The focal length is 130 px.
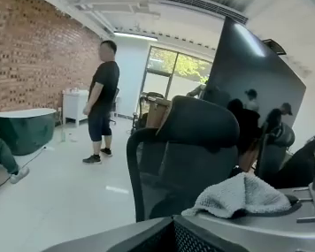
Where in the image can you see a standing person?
[105,99]

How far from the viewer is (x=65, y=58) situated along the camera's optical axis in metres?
2.415

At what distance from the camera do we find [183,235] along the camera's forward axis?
0.236 ft

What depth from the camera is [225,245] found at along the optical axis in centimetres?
4.7

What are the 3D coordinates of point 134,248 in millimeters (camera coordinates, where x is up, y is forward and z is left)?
(-64, 54, 15)

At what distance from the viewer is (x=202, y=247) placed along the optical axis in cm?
5.5

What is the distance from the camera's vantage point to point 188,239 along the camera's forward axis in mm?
67

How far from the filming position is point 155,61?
403.9cm

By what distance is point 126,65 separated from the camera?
4.055m

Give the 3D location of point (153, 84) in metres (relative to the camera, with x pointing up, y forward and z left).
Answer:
(1.302, 4.166, 0.136)

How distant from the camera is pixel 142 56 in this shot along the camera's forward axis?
13.096 feet
